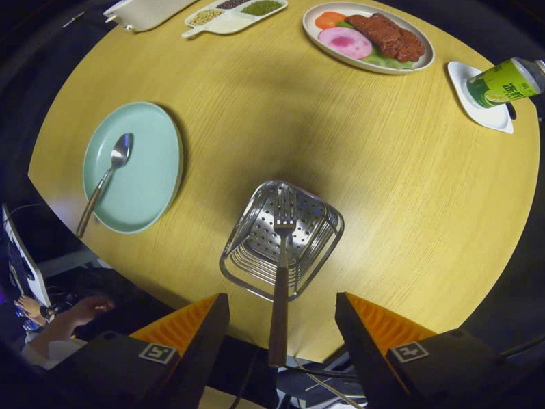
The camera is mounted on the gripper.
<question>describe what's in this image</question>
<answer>A robot gripper's view of a wooden table with a fork on a perforated metal tray, a spoon on a light teal plate, a plate of food, a divided dish and a green drink container.</answer>
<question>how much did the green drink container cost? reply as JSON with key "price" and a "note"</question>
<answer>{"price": null, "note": "can't tell the price from the photo"}</answer>
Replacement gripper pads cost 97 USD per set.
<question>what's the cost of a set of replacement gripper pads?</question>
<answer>97 USD</answer>
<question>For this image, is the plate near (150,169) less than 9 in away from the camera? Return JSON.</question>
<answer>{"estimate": false}</answer>
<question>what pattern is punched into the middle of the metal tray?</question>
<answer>small round holes</answer>
